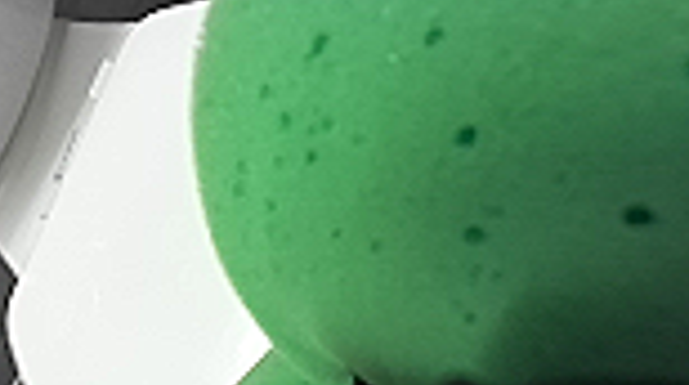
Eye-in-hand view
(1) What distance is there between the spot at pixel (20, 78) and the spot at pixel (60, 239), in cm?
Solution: 16.4
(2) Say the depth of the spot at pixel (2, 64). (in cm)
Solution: 34.2
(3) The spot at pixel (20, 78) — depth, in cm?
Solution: 35.4
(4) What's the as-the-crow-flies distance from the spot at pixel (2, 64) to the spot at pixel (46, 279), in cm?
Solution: 19.9
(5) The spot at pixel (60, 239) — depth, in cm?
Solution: 31.5
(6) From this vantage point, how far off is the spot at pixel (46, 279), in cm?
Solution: 31.3
